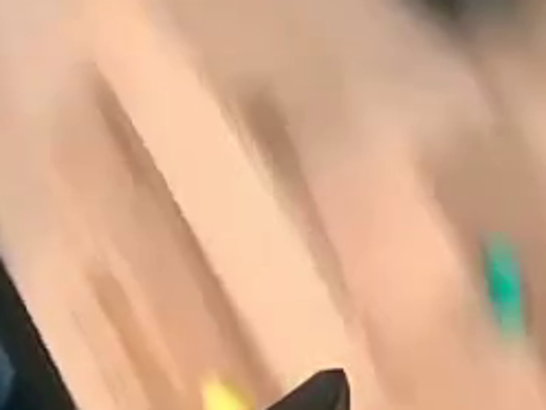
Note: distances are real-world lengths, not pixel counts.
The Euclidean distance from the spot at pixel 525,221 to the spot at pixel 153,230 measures 15.7 cm.
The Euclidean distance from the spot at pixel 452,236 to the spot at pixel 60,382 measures 19.5 cm.
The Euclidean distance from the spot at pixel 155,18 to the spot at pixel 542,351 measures 20.8 cm.
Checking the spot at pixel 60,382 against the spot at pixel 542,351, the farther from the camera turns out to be the spot at pixel 60,382.
